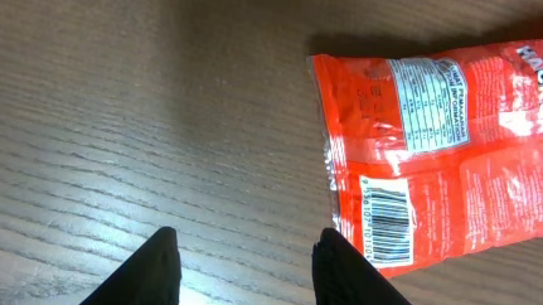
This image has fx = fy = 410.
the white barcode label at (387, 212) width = 2.2 cm
